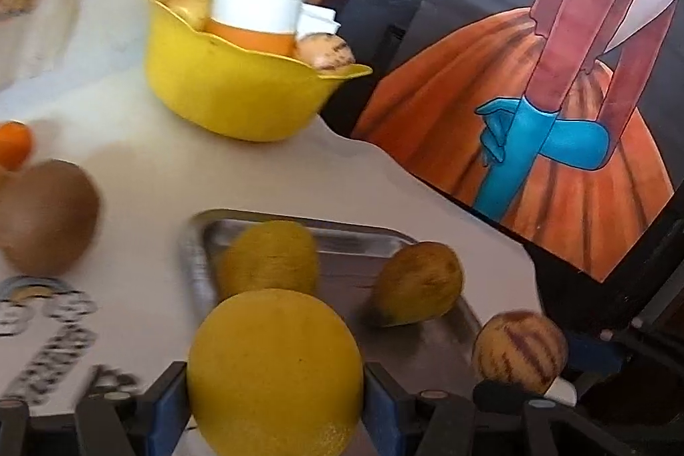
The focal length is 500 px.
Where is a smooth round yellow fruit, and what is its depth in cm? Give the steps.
Position in the image: (275, 368)
Edge pixels: (188, 386), (362, 386)
Apparent size = 362 - 188 = 174 px
True size ≈ 4.8 cm
Depth = focal length * true size / apparent size = 500 * 4.8 / 174 = 13.8 cm
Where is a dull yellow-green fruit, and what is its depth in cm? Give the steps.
Position in the image: (271, 253)
Edge pixels: (218, 260), (317, 257)
Apparent size = sqrt((317 - 218)^2 + (260 - 257)^2) = 99 px
True size ≈ 5.2 cm
Depth = focal length * true size / apparent size = 500 * 5.2 / 99 = 26.3 cm
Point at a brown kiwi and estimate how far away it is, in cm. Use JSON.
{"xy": [45, 216], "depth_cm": 21.3}
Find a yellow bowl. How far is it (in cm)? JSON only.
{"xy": [238, 93], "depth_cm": 38.4}
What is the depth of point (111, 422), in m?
0.088
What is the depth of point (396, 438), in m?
0.103
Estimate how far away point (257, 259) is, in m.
0.250
